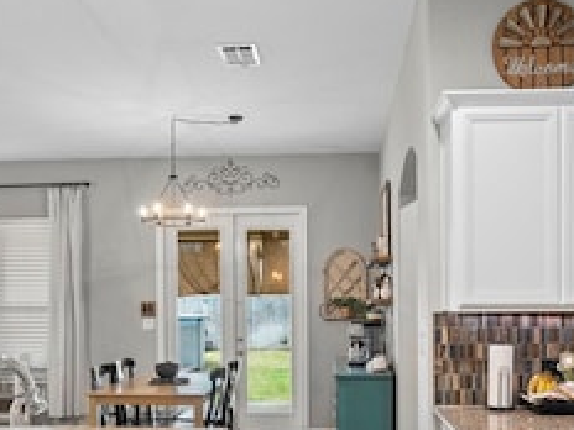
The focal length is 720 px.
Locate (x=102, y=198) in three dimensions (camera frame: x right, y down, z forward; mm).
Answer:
(-1973, -142, 7889)

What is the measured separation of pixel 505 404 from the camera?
3113 mm

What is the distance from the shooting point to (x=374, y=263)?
6.73 metres

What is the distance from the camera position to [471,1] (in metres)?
3.54

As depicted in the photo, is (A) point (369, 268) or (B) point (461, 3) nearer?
(B) point (461, 3)

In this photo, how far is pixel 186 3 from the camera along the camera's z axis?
3.98 meters

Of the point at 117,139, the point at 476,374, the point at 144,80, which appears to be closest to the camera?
the point at 476,374

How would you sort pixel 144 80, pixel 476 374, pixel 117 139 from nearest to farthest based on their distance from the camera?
pixel 476 374 < pixel 144 80 < pixel 117 139

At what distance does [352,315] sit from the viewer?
667 cm

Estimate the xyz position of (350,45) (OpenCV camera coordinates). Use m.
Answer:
(0.39, -1.03, 4.62)

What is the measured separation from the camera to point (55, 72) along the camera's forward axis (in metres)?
5.16

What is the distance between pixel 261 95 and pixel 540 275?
310cm

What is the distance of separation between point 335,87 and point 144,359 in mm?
3812

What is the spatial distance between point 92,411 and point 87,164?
330 cm

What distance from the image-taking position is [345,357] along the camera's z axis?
7.28 meters

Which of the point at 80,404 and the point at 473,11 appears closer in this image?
the point at 473,11

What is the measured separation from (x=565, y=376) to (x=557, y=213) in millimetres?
731

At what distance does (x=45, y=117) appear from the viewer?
631cm

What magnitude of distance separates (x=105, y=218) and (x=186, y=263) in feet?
3.30

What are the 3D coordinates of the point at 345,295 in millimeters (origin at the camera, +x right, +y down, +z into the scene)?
(594, 835, 7291)

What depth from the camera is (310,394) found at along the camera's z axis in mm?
7335

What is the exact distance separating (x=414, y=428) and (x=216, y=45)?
111 inches

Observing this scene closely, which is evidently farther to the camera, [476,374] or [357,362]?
[357,362]
